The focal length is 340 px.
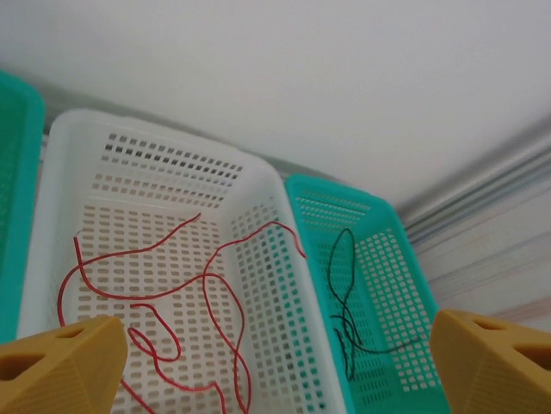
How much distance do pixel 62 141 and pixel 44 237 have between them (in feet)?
0.312

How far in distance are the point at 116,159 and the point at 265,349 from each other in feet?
0.889

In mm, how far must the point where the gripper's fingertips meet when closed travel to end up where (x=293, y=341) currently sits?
296

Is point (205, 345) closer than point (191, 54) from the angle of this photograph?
Yes

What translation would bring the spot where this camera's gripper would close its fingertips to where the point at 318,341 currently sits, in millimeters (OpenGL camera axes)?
(47, -108, -254)

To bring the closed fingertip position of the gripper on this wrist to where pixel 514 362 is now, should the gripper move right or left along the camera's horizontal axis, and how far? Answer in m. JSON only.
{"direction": "right", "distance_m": 0.045}

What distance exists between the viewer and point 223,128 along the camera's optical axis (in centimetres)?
53.1

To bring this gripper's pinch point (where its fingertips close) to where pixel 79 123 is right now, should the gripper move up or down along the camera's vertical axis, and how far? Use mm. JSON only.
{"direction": "up", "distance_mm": 110}

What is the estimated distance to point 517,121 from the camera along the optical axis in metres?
0.647

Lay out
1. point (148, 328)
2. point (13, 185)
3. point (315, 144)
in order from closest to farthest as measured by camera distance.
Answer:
point (13, 185)
point (148, 328)
point (315, 144)

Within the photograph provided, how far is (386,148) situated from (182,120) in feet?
1.271

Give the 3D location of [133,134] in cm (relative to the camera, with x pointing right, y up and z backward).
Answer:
(-14.6, 7.4, -35.1)

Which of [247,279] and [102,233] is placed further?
[247,279]

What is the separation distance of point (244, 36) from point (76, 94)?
0.764 ft

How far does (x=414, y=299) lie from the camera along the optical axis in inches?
21.30

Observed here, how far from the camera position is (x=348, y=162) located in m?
0.668

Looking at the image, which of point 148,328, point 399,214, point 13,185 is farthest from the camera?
point 399,214

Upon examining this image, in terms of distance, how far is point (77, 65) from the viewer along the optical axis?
15.82 inches

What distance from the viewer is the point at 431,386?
492mm

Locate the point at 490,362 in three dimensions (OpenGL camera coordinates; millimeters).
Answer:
(45, -33, -69)

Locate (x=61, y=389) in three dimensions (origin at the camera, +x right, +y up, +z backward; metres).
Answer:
(-0.044, -0.038, -0.069)

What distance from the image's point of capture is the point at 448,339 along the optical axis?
8.5 centimetres

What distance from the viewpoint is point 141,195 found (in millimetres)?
412

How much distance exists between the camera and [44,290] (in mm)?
230

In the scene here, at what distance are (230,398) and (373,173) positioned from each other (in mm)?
524

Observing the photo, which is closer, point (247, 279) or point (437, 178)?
point (247, 279)

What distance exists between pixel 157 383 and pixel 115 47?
0.372 m
